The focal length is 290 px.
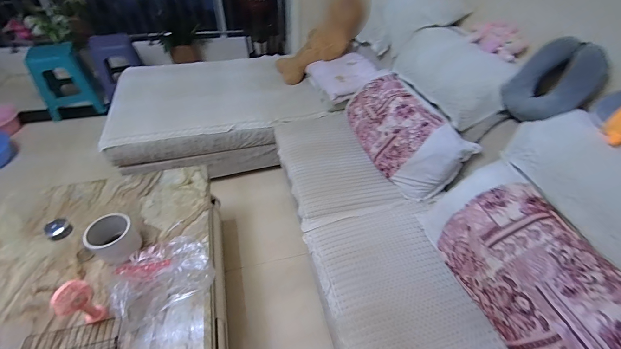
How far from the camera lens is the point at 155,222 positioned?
1.09 meters

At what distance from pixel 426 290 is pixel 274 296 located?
0.65 metres

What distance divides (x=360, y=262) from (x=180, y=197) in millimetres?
773

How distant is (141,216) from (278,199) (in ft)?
2.23

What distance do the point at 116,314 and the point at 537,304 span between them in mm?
1159

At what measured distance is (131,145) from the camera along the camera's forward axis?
1418mm

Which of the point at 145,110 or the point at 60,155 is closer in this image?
the point at 145,110

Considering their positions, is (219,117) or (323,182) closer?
(323,182)

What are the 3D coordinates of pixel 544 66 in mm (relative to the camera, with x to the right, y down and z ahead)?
(864, -401, 1055)

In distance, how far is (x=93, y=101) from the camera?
7.177 feet

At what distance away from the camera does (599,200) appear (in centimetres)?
80.2

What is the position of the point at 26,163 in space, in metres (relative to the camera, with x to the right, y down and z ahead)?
(-1.870, -0.072, 1.876)

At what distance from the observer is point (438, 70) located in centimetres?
138.0

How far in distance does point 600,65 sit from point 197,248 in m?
1.39

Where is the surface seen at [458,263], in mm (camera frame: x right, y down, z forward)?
(507, 305, 979)

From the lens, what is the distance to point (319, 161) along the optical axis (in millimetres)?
1481

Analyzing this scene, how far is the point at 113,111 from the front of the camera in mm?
1584

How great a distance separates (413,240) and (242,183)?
110.9cm

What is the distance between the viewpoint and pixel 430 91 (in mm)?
1380

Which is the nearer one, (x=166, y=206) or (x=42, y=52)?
(x=166, y=206)

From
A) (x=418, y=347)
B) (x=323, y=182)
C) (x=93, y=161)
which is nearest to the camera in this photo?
(x=418, y=347)

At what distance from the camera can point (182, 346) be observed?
80.8 centimetres

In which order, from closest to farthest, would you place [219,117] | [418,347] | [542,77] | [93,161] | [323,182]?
[418,347]
[542,77]
[323,182]
[219,117]
[93,161]
